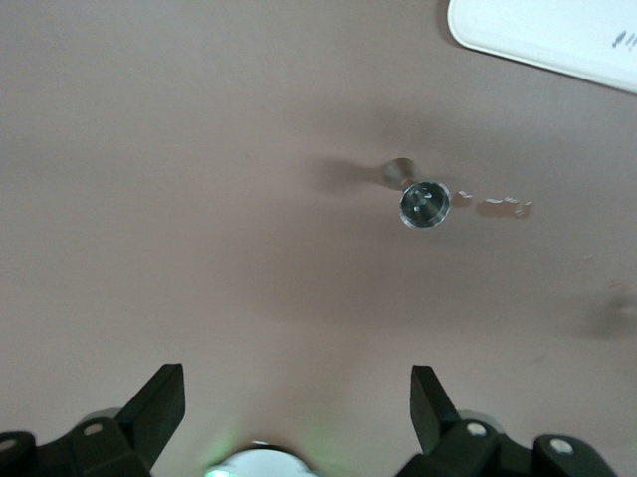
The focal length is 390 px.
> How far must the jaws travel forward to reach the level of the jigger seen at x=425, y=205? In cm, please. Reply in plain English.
20.6 centimetres or so.
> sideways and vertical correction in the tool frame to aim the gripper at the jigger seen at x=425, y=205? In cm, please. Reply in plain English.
It's 10.7 centimetres to the right and 8.0 centimetres up.
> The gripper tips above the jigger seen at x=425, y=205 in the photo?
No.
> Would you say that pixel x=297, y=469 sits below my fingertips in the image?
Yes.
